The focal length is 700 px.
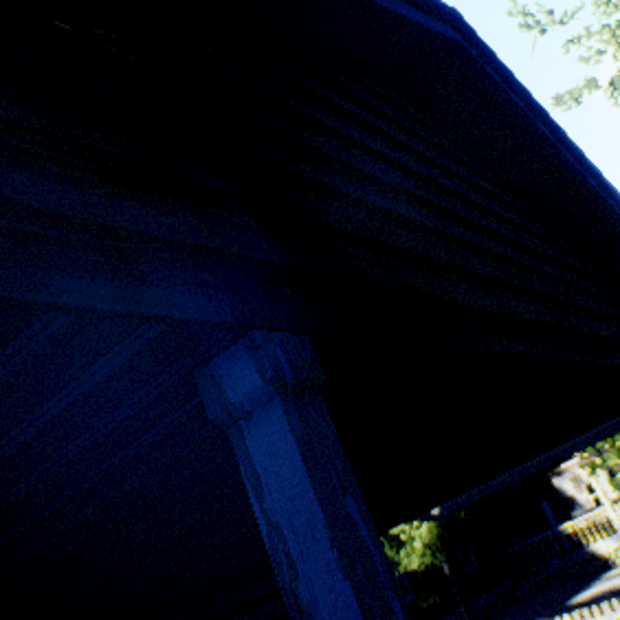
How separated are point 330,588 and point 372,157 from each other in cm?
226

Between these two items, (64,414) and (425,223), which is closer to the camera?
(64,414)

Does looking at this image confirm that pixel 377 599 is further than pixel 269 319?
No

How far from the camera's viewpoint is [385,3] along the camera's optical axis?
10.0 ft

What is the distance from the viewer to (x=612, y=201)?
592cm

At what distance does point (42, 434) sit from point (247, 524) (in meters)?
2.95

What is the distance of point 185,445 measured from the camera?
2516 millimetres

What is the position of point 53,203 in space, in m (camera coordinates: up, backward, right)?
(0.24, -1.53, -0.57)

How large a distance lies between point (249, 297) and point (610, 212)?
4.80 m

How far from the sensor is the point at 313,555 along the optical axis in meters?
1.69

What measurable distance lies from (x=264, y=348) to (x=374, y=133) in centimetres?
220

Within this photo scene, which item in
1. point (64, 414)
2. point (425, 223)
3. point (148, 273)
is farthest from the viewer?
point (425, 223)

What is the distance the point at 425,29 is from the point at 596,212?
9.97 feet

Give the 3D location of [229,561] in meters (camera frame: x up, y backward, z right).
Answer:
(-2.03, -6.04, -0.67)

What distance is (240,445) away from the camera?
185 cm

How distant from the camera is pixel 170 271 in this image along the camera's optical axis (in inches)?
67.6

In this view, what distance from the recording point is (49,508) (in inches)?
101

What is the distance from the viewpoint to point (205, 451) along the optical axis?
2698 mm

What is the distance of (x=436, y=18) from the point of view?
404 cm

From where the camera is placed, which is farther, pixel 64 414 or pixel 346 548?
pixel 64 414

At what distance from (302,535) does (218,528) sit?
280 centimetres

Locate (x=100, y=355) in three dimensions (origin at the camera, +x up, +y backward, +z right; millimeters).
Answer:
(-94, -1605, -477)

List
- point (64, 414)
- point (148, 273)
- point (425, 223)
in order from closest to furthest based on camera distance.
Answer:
point (148, 273)
point (64, 414)
point (425, 223)
